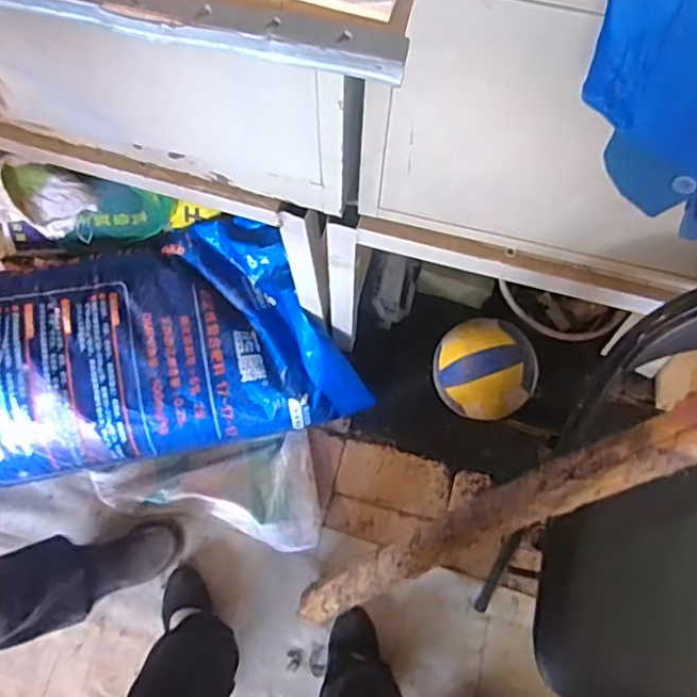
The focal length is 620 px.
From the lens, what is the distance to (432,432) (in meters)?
1.30

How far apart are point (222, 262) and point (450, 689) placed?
882mm

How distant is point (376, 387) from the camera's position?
1312 millimetres

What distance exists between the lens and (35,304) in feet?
3.63

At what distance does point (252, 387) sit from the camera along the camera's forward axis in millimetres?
1161

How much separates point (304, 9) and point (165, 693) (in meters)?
1.13

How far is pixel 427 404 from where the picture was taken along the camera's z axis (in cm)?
130.7

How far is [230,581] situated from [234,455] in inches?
9.14

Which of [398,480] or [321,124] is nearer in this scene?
[321,124]

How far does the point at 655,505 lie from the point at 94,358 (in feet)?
3.00

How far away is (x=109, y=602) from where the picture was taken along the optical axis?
123.5 cm

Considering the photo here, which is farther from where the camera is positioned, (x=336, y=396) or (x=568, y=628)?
(x=336, y=396)

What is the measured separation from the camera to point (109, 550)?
1.14 m

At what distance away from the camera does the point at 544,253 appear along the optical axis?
0.74 meters

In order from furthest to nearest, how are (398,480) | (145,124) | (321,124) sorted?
(398,480) > (145,124) > (321,124)

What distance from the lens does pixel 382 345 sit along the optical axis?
1305 mm

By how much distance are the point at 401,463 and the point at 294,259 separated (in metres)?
0.58

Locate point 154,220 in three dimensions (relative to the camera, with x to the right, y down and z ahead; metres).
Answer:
(-0.385, -0.257, 1.187)

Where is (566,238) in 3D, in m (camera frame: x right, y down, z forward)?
(0.252, -0.131, 0.711)

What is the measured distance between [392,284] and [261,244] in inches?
11.97

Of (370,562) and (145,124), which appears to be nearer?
(145,124)

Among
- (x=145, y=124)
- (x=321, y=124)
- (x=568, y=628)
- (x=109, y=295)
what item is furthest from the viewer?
(x=109, y=295)

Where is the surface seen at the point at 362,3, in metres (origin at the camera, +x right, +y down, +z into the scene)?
(0.008, -0.186, 0.312)
